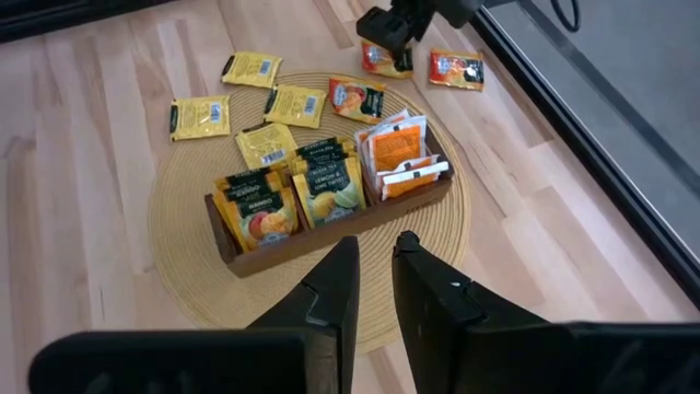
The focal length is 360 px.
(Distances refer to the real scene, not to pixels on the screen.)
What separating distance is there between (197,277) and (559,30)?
6.788 ft

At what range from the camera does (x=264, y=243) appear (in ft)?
1.191

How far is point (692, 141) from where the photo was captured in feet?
4.910

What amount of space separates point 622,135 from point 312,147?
1678 millimetres

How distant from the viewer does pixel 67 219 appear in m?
0.404

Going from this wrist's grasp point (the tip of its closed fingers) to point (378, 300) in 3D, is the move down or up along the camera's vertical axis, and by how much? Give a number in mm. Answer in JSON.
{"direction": "down", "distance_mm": 90}

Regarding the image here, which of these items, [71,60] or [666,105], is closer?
[71,60]

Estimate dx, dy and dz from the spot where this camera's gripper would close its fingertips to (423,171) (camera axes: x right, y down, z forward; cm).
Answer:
(6.2, -4.0, 23.1)

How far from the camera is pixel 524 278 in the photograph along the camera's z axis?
1.244 ft

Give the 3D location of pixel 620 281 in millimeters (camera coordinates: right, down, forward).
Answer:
(292, 94, 378)

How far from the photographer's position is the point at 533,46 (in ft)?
5.649

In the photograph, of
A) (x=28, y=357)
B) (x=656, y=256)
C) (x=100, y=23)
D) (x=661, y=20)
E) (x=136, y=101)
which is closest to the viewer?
(x=28, y=357)

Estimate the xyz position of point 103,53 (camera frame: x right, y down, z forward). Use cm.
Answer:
(-35.6, -20.5, 51.4)

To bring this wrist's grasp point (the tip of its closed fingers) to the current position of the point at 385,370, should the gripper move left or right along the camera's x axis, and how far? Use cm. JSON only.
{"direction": "right", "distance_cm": 2.6}

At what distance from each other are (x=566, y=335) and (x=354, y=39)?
0.550 metres

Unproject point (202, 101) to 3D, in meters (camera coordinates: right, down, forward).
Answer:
(-0.190, -0.122, 0.468)

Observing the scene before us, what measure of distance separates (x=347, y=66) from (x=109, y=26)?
0.370 meters

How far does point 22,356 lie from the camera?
1.127ft

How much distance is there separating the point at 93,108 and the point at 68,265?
213 mm

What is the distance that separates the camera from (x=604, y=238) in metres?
0.399

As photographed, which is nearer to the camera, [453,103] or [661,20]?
[453,103]

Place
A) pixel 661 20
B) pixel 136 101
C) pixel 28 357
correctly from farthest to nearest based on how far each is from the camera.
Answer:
pixel 661 20
pixel 136 101
pixel 28 357

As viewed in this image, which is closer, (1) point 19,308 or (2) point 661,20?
(1) point 19,308

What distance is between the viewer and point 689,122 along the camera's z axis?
1.541 m

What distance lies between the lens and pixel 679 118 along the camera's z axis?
1.546 metres

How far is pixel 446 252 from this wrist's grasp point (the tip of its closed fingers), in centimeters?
29.9

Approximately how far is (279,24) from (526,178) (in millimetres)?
415
